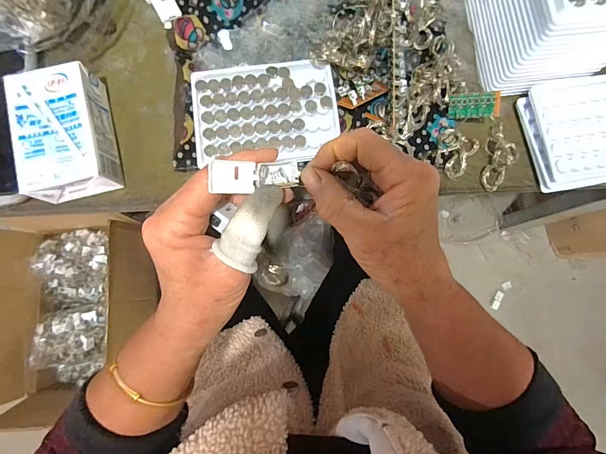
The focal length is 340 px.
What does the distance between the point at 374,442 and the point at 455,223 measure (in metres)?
0.890

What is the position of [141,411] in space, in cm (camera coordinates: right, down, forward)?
(-11.1, 12.8, 24.8)

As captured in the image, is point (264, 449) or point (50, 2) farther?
point (50, 2)

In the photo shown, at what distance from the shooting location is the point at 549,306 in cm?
95.5

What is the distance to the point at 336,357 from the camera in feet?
1.175

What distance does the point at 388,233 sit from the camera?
197 mm

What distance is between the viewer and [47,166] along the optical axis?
0.984 ft

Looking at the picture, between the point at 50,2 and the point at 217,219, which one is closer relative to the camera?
the point at 217,219

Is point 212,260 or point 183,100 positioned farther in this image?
point 183,100

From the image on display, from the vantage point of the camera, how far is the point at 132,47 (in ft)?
1.187

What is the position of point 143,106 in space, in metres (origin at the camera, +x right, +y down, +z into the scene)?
(-0.154, -0.118, 0.348)

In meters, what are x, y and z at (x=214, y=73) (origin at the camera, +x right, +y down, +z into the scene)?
(-0.080, -0.142, 0.324)

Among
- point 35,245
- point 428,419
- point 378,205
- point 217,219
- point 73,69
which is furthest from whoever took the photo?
point 35,245

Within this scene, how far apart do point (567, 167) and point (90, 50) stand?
1.532 feet

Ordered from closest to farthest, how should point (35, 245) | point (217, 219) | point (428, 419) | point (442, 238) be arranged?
point (217, 219) → point (428, 419) → point (35, 245) → point (442, 238)

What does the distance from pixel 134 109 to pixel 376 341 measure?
1.195ft

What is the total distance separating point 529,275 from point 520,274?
2.6 centimetres

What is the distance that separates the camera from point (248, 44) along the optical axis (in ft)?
1.128

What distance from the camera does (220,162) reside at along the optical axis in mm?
203

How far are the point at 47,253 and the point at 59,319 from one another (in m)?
0.165

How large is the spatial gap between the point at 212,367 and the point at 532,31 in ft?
1.550

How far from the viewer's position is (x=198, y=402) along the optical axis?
39.1cm

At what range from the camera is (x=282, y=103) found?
317mm
